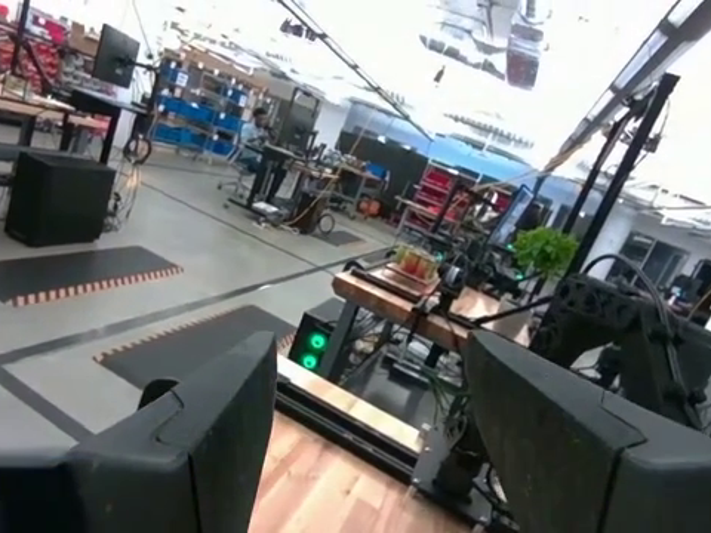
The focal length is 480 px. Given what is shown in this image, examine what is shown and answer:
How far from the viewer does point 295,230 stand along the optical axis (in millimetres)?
6083

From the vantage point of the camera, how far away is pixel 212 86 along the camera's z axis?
5.848 metres

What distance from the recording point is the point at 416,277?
2.129 metres

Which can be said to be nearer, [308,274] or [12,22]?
[12,22]

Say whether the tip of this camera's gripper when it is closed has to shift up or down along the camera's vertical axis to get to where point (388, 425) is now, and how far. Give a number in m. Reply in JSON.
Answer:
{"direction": "down", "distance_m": 0.269}

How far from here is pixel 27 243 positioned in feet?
10.012

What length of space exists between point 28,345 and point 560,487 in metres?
2.557

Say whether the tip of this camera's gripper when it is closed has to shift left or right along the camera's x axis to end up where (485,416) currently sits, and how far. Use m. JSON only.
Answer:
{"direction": "right", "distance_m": 0.021}

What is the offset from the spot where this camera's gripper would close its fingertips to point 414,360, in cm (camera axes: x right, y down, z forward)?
(33.2, 52.6, 268.9)

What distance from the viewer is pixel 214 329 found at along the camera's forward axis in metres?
2.921

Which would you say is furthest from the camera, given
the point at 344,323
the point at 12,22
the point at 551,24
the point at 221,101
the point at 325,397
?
the point at 221,101

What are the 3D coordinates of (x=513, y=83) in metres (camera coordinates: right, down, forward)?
(1.694, -1.970, 5.236)

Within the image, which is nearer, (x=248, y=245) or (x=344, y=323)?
(x=344, y=323)

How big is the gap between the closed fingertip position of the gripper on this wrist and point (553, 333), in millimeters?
561

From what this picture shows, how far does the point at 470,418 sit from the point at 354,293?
3.725 feet

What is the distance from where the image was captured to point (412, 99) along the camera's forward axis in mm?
5602

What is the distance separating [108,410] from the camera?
1.904 m

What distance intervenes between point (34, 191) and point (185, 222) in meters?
1.897

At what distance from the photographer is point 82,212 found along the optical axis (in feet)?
10.843

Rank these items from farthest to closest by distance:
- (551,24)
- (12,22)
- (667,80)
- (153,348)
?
(551,24) > (12,22) > (153,348) > (667,80)

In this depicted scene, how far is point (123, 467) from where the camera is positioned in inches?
1.59

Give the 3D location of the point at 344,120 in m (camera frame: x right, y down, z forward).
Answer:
(-0.141, -1.791, 5.900)

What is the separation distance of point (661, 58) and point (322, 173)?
388.4 centimetres

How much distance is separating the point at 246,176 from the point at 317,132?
46.11 inches

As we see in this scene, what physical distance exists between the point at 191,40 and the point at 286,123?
151.1 cm

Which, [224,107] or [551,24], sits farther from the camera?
[224,107]

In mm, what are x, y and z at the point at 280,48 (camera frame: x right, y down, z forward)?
(-920, -2679, 5842)
